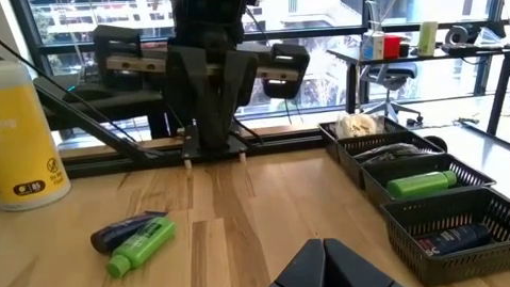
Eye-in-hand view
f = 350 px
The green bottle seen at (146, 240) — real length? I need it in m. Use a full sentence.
Judging from the image, the green bottle seen at (146, 240) is about 0.097m long.

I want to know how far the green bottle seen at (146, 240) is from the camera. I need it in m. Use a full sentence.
The distance from the camera to the green bottle seen at (146, 240) is 0.421m.

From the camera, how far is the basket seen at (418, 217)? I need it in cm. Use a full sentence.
Looking through the camera, the basket seen at (418, 217) is about 43.8cm away.

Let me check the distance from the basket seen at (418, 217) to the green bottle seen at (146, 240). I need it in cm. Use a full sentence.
The estimated distance from the green bottle seen at (146, 240) to the basket seen at (418, 217) is 34.0cm.

